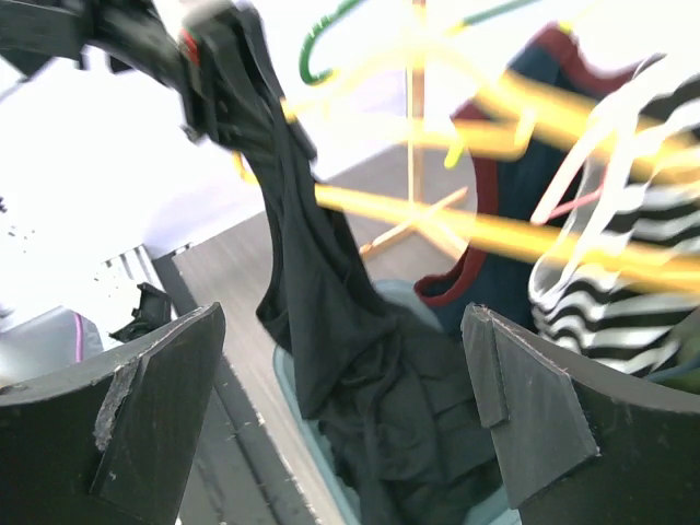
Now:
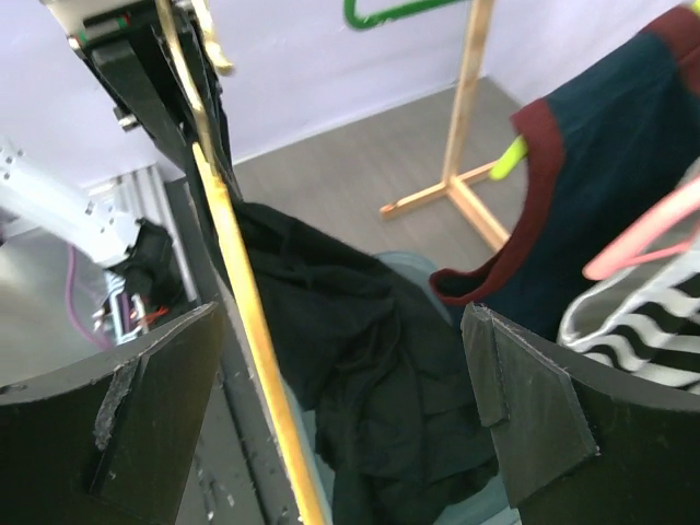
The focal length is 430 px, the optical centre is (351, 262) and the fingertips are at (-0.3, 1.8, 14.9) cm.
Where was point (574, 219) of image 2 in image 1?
[519, 196]
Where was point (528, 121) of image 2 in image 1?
[463, 117]
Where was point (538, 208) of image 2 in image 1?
[489, 197]
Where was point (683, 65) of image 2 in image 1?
[562, 64]
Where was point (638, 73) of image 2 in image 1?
[533, 74]
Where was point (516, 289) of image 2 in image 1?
[489, 279]
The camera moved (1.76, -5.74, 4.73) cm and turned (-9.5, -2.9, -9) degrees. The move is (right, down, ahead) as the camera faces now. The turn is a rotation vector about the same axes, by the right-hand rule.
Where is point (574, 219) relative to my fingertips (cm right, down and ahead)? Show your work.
Match in image 1: (519, 196)
Lens distortion: small
With the camera's turn undone = (519, 196) rotated by (9.5, 2.9, 9) degrees = (566, 149)
Shift in y = 149 - 219 = -70 px
Pixels from centre = 149 - 262 = -113 px
Depth = (focal length * move down - pixels from centre * move ahead) / shift = (430 * (-5.74) - (-113) * 4.73) / (-70) = (-2468.2 - (-534.49)) / (-70) = -1933.71 / (-70) = 27.6 cm
Right of the camera = (x - centre x) * depth / focal length = (574 - 351) * 27.6 / 430 = 14.3 cm
Down from the camera = (y - centre y) * depth / focal length = (219 - 262) * 27.6 / 430 = -2.8 cm
From the fingertips = (right, down, depth) - fingertips = (14.3, -2.8, 27.6) - (-0.3, 1.8, 14.9) = (14.6, -4.6, 12.7) cm
Between the fingers? no
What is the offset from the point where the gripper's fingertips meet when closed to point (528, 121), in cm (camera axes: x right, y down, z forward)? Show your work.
Match in image 1: (463, 117)
Lens distortion: small
With the camera's turn undone = (463, 117) rotated by (9.5, 2.9, 9) degrees = (525, 53)
Shift in y = 53 - 121 = -68 px
Pixels from centre = 53 - 262 = -209 px
Depth = (focal length * move down - pixels from centre * move ahead) / shift = (430 * (-5.74) - (-209) * 4.73) / (-68) = (-2468.2 - (-988.57)) / (-68) = -1479.63 / (-68) = 21.8 cm
Right of the camera = (x - centre x) * depth / focal length = (528 - 351) * 21.8 / 430 = 9.0 cm
Down from the camera = (y - centre y) * depth / focal length = (121 - 262) * 21.8 / 430 = -7.1 cm
From the fingertips = (right, down, depth) - fingertips = (9.0, -7.1, 21.8) - (-0.3, 1.8, 14.9) = (9.3, -8.9, 6.9) cm
Between the fingers? no
